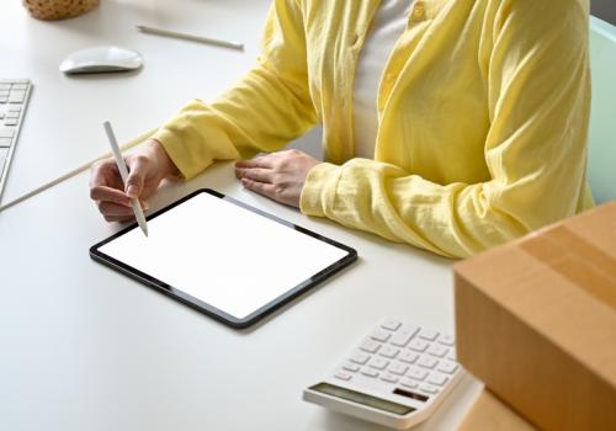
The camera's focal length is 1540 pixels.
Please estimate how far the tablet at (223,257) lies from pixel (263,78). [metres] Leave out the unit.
0.36
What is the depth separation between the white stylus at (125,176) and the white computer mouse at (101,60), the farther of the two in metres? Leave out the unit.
0.36
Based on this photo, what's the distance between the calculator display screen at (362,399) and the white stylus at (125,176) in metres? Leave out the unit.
0.48
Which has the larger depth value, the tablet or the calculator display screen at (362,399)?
tablet
